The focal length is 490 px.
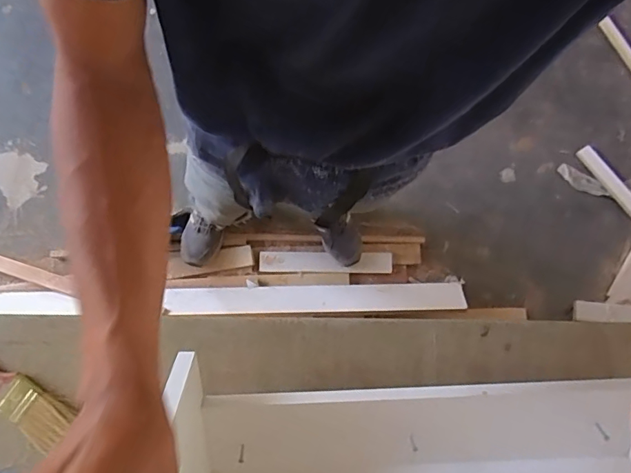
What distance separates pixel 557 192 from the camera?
4.591 ft

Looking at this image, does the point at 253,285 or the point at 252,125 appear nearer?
the point at 252,125

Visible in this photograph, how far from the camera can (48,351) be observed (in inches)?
23.18

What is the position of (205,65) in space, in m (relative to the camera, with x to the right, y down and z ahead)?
(-0.090, -0.139, 0.403)

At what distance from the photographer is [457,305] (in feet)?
4.346

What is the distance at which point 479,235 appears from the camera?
4.602 ft

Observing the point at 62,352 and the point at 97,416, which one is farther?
the point at 62,352

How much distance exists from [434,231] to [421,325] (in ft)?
2.774

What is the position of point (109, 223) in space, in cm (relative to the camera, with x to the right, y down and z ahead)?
(-14.1, -0.8, 33.1)

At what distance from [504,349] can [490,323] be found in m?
0.036

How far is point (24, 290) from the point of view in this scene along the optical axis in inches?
51.45

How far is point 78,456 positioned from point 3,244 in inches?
51.94

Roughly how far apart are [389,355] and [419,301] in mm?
770

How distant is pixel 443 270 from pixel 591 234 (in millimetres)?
412

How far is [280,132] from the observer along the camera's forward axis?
47.7 cm

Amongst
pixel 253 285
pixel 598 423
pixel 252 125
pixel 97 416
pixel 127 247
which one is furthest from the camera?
pixel 253 285

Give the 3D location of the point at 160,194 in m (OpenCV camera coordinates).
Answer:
(-0.116, -0.031, 0.364)

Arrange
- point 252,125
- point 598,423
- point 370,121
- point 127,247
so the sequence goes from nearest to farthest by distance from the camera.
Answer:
point 127,247 < point 370,121 < point 252,125 < point 598,423

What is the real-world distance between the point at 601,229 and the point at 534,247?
0.612 feet

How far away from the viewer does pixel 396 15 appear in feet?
1.019

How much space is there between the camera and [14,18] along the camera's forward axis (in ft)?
4.801

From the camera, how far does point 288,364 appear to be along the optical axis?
23.20 inches

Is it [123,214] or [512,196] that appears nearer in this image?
[123,214]
